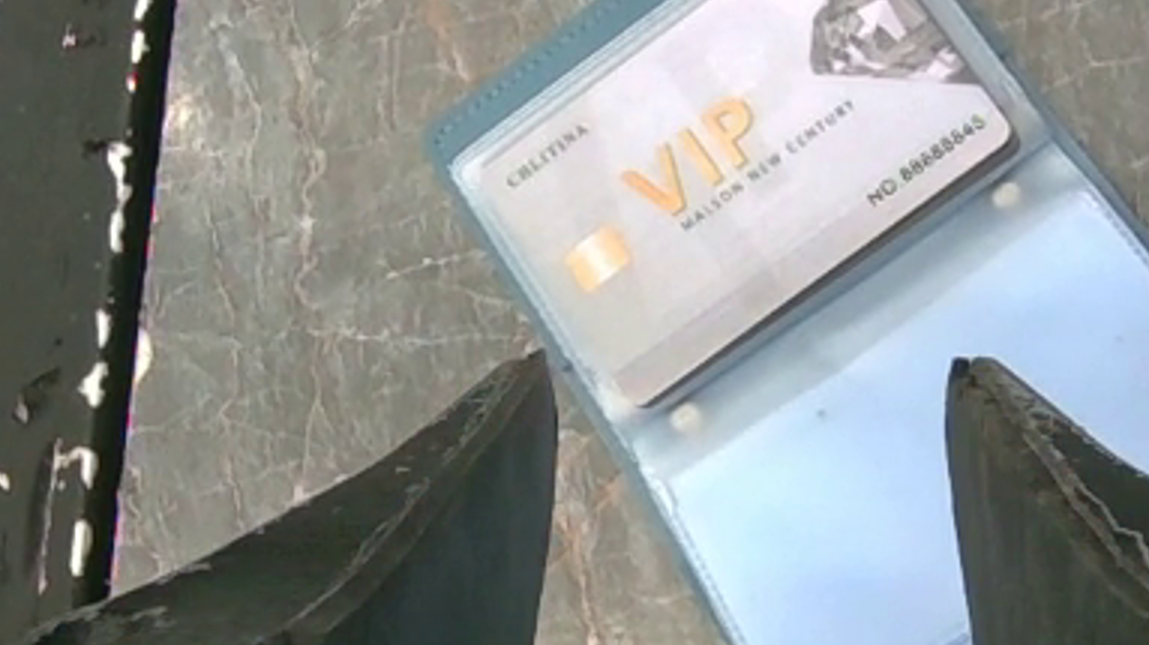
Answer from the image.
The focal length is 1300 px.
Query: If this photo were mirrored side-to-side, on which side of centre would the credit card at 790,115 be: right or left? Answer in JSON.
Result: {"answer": "left"}
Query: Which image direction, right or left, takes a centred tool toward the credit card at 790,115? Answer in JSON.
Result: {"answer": "right"}
